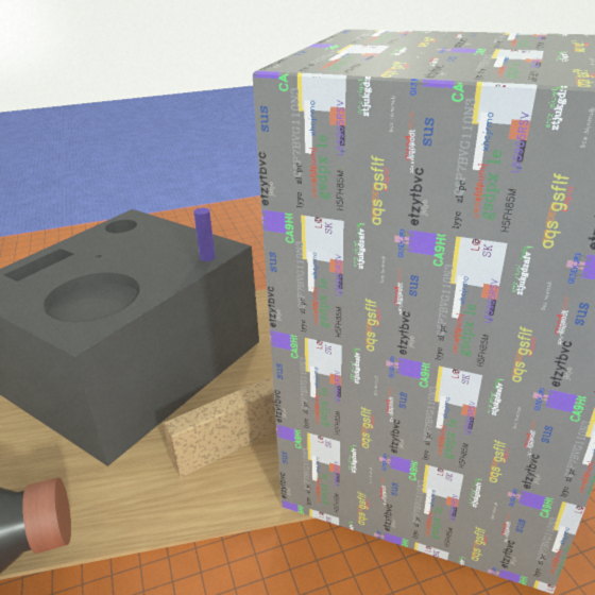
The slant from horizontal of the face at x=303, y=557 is 0°.
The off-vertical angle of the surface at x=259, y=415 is 0°.
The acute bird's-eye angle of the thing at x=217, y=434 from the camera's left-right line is 33°.
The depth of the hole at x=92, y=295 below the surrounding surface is 8 mm.
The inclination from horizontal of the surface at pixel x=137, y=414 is 90°.
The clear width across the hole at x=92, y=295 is 53 mm.
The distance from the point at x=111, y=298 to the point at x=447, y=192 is 228 mm.
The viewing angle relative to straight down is 58°.
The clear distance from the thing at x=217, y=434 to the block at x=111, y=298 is 29 mm.
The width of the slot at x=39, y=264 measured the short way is 15 mm.
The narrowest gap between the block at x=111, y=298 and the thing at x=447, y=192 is 76 mm.
